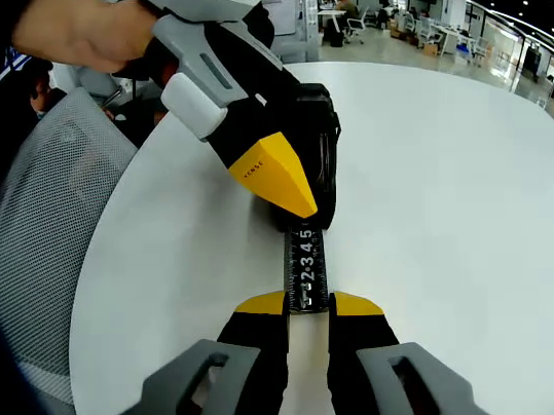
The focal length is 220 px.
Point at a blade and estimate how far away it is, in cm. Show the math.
Pixel: (305, 267)
Edge pixels: (290, 270), (325, 269)
Span in the image = sqrt((325 - 290)^2 + (270 - 269)^2) = 35 px
Physical span: about 2.0 cm
Distance = focal length * physical span / span in the image = 220 * 2.0 / 35 = 12.6 cm
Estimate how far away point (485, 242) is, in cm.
13.7
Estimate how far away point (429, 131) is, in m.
0.239
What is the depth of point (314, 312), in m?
0.113
